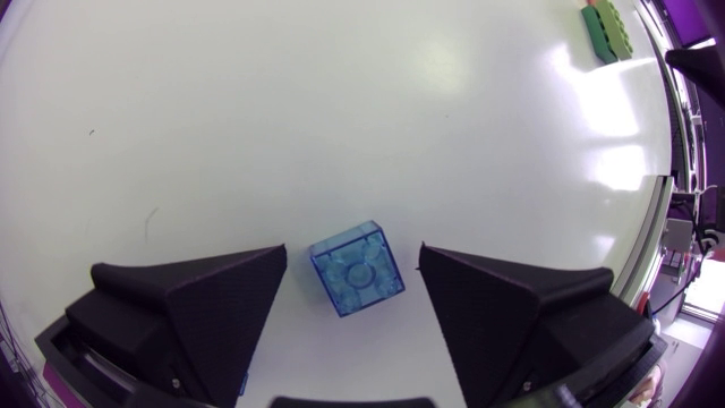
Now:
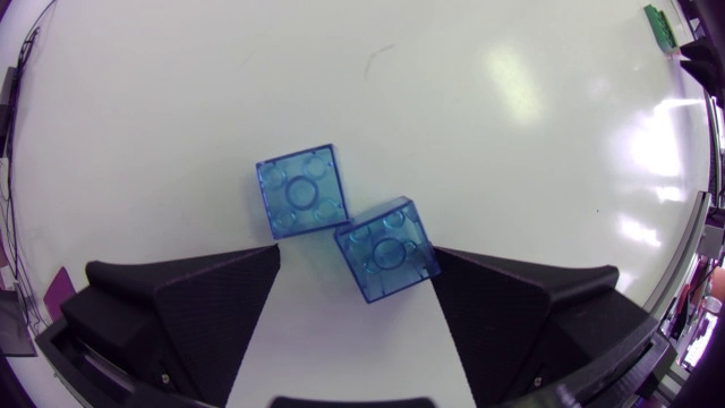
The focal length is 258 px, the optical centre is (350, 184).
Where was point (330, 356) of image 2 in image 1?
out of view
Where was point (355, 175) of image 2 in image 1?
hidden
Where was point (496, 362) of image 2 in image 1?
on the gripper
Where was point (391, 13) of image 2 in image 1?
[152, 171]
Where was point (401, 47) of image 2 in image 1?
[163, 209]
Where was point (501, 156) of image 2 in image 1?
hidden
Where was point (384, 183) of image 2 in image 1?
hidden
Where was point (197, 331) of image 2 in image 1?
on the gripper
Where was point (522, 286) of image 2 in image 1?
on the gripper
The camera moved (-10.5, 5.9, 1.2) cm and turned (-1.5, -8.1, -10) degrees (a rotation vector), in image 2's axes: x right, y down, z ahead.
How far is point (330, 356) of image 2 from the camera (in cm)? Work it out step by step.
Match in image 1: out of view, so can't triangulate
Depth by eye: about 11.8 cm
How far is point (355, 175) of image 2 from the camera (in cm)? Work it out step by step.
Match in image 1: hidden, so can't triangulate
Depth by eye: about 11.2 cm
